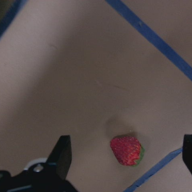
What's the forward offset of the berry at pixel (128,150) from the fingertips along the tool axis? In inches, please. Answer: 1.3 inches.
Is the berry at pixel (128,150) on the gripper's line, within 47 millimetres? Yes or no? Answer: Yes.
